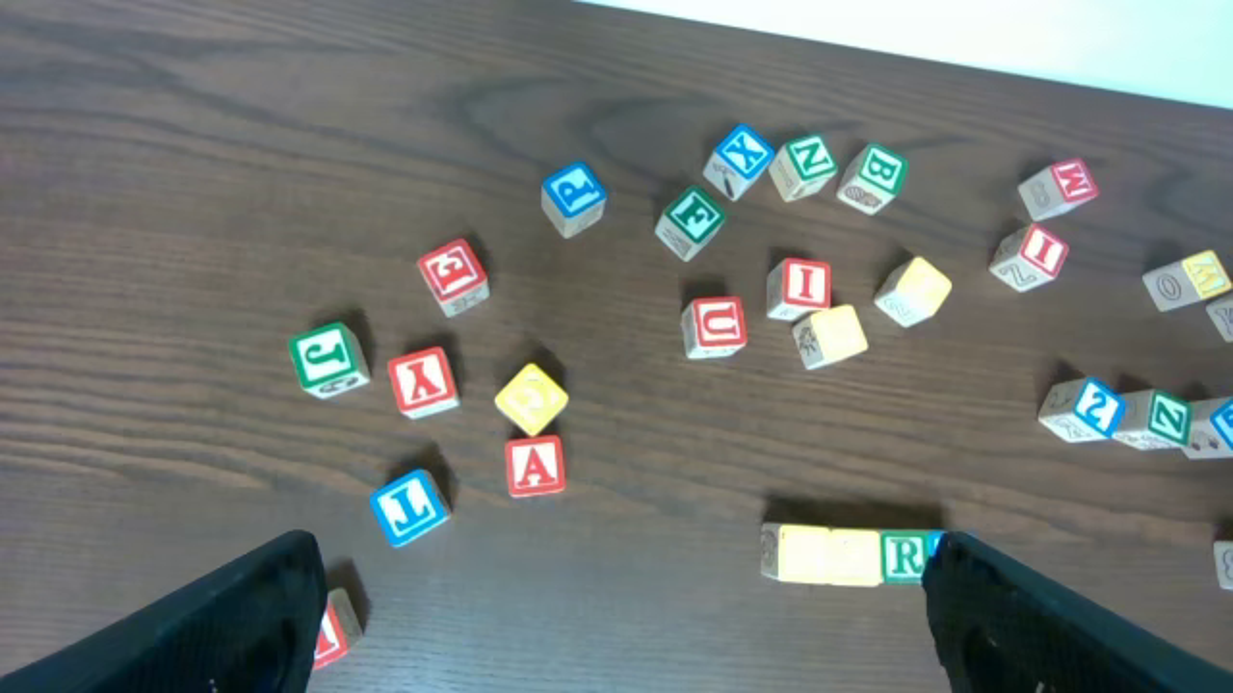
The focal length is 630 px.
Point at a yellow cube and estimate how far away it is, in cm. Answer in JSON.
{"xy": [532, 397], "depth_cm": 34.5}
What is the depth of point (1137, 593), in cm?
40.2
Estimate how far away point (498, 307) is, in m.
0.385
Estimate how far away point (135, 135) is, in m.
0.378
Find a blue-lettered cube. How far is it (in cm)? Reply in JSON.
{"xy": [571, 201], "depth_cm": 37.5}
